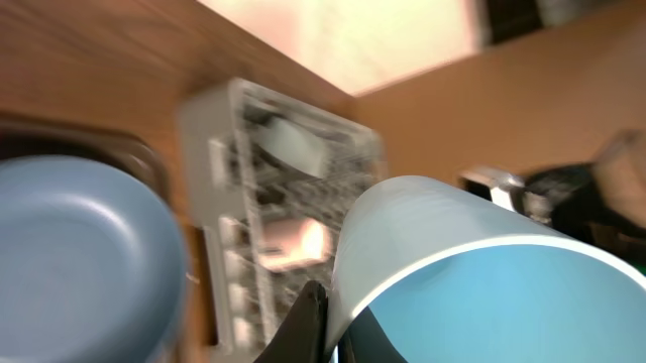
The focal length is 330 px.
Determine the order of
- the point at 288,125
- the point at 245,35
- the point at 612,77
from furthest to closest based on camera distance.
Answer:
the point at 612,77 > the point at 245,35 > the point at 288,125

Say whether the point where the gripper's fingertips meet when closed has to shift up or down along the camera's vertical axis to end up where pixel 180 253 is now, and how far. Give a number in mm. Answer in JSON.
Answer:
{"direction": "down", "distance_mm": 41}

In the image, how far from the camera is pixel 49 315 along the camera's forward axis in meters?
0.272

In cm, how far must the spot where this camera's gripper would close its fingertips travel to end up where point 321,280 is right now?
53.2

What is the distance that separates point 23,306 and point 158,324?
10.5 cm

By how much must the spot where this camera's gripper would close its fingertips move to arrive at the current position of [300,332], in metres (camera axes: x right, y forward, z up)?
(-0.004, -0.032, 0.004)

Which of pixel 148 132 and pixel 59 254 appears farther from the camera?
pixel 148 132

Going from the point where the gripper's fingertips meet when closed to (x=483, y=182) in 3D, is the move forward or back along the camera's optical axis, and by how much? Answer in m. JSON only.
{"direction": "forward", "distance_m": 0.166}

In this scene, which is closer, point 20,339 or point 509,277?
point 509,277

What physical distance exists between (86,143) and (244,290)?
0.748ft

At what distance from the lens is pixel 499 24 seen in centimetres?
73.0

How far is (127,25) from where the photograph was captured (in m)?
0.394

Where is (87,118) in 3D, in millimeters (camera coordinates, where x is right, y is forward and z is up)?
(-244, 333, 65)

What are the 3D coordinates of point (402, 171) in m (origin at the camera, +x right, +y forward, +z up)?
(0.210, 0.899, 0.027)

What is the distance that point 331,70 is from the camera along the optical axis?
80.2 cm

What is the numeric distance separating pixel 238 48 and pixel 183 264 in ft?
1.291

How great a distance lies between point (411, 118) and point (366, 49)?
0.246 metres

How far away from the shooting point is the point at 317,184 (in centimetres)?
62.9

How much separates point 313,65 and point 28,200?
1.995 feet

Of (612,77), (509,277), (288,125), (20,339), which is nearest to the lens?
(509,277)

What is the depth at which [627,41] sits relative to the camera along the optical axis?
66.7 centimetres

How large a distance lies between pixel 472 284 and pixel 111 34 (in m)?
0.445

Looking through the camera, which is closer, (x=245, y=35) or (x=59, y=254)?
(x=59, y=254)

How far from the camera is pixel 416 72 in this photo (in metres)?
0.886

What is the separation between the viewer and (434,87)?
866 mm

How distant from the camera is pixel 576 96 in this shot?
70.6cm

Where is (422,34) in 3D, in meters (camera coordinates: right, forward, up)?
(0.212, 0.713, 0.322)
